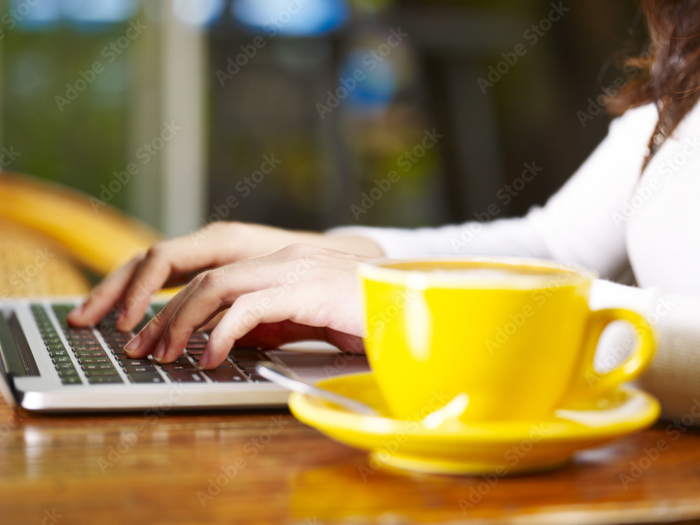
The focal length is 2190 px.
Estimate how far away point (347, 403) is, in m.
0.919
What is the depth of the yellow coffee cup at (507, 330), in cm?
89.4
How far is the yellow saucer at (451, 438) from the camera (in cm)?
88.4
